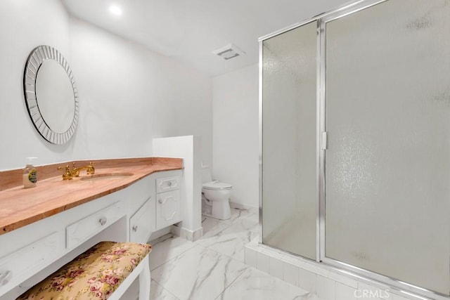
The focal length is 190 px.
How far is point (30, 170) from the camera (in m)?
1.111
